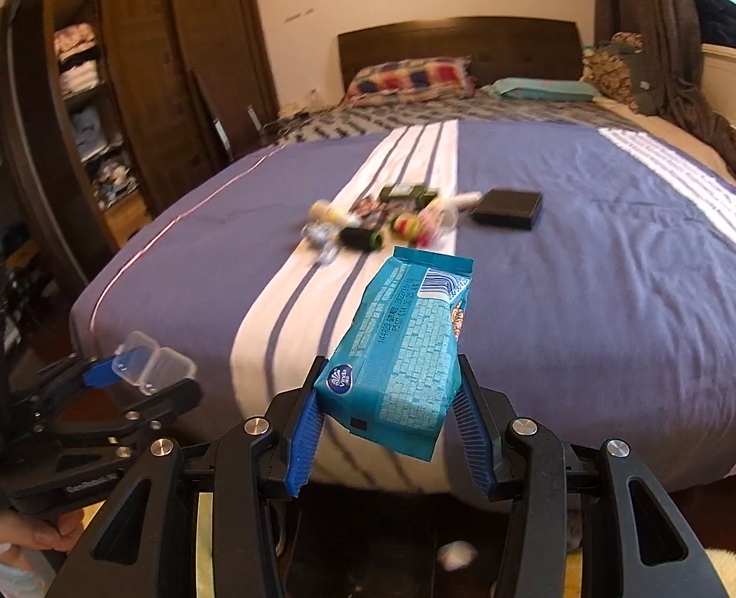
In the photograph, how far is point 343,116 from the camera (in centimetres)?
137.1

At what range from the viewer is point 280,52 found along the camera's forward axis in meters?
1.739

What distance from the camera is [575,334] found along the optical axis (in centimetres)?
21.6

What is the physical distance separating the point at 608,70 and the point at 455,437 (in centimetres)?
186.7

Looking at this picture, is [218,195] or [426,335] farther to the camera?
[218,195]

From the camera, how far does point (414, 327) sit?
11.1 centimetres

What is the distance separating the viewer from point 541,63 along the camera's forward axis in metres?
1.309

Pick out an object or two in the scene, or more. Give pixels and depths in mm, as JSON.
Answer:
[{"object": "black box", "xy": [508, 209], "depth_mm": 342}, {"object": "blue packet", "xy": [404, 351], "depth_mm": 104}]

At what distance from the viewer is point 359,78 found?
1.448 metres

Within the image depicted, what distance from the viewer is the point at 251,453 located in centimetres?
6.7

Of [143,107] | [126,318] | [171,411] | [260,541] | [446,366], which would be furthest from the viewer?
[143,107]

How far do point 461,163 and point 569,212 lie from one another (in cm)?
26.1

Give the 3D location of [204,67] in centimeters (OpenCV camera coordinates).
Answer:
(-93.3, -126.3, 131.6)

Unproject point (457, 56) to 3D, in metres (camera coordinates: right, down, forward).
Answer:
(0.495, -1.385, 1.452)

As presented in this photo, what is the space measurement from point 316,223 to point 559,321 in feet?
1.152

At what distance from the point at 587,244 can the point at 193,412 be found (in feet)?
1.619

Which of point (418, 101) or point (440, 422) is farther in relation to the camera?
point (418, 101)

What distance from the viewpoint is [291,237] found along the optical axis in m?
0.447
